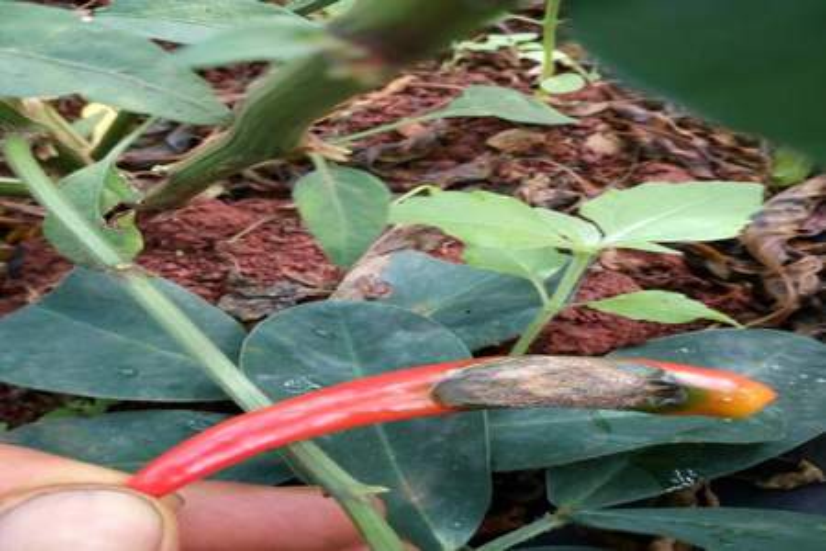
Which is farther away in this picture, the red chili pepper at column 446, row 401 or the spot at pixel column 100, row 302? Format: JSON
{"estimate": "spot at pixel column 100, row 302"}

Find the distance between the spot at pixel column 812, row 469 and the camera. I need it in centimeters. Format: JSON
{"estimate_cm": 34}

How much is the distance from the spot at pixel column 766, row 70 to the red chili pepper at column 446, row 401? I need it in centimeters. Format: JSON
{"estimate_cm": 11}

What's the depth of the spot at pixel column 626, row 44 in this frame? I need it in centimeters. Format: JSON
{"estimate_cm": 17}

